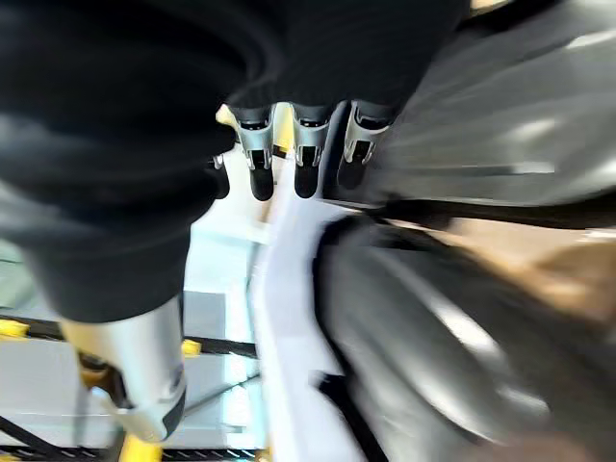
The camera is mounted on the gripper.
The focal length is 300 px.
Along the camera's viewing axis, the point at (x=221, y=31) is five centimetres out.
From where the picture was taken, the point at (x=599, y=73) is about sixteen centimetres away.
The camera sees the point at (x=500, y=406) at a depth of fifteen centimetres.
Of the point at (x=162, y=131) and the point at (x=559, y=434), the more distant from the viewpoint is the point at (x=559, y=434).
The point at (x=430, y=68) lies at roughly twenty-two centimetres from the camera.
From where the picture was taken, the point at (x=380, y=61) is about seven centimetres away.
